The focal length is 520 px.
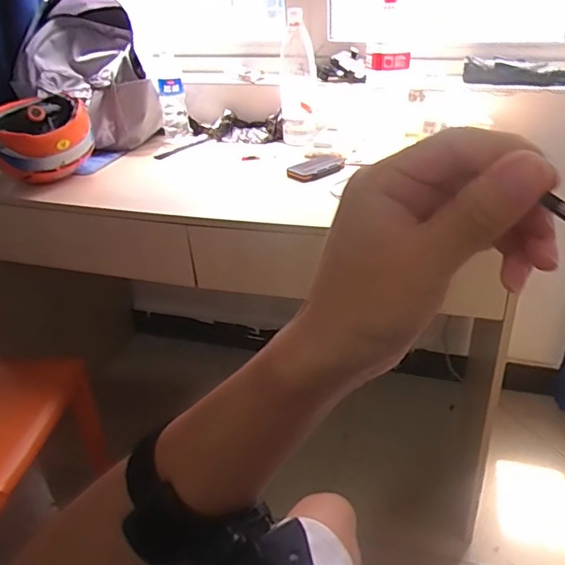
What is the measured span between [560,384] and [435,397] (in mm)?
348

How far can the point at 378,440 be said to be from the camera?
1.441 meters

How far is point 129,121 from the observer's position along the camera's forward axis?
4.151 feet

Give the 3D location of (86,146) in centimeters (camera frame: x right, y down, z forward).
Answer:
(-41.4, -29.0, 110.9)

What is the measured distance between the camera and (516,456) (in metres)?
1.344

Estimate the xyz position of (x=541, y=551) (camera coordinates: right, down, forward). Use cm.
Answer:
(57.8, 59.6, 115.3)

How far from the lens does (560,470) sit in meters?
1.294

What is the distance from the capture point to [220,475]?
10.35 inches

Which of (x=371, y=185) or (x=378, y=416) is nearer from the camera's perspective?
(x=371, y=185)

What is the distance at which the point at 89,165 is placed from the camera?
118.5 centimetres

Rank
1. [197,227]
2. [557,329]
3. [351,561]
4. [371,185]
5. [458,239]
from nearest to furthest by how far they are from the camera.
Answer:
[458,239] < [371,185] < [351,561] < [197,227] < [557,329]

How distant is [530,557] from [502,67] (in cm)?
111.9

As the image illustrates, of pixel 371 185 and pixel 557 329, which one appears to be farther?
pixel 557 329

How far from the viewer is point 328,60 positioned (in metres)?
1.318

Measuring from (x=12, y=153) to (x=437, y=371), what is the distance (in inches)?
49.72

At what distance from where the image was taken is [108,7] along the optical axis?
1.421 meters

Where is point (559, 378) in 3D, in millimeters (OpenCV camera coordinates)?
(761, 262, 1393)

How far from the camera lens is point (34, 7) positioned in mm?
1407

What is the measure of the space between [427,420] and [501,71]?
3.178 ft

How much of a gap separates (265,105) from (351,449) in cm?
97.0

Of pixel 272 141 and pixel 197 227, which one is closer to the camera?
pixel 197 227

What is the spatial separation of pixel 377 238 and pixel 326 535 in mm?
614

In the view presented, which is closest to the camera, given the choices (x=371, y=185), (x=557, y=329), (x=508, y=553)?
(x=371, y=185)
